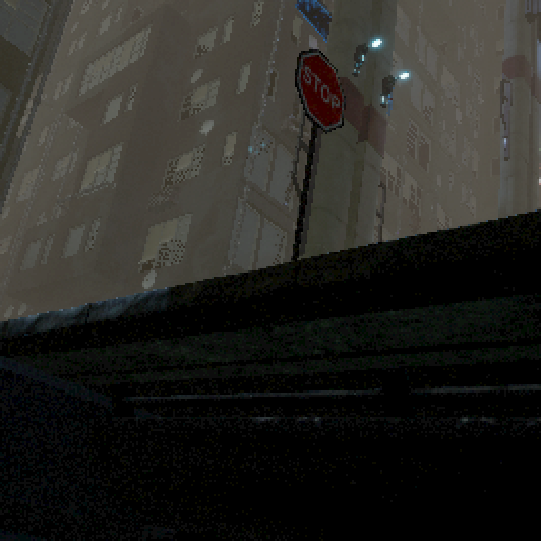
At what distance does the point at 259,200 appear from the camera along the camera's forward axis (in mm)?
21716

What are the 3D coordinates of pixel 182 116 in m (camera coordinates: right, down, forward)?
(-3.59, -5.96, 25.17)

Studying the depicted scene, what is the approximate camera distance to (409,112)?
34885 mm

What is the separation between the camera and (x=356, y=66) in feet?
54.4

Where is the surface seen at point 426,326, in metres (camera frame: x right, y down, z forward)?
(0.60, 0.22, 2.71)

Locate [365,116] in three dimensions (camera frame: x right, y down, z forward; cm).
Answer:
(219, -382, 1688)

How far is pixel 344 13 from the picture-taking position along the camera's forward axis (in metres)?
17.1

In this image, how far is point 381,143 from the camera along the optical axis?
1704 cm

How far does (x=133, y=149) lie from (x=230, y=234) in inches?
244

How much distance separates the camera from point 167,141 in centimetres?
2480

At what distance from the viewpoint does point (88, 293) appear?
77.0 ft

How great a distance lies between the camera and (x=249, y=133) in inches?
853

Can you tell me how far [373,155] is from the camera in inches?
657
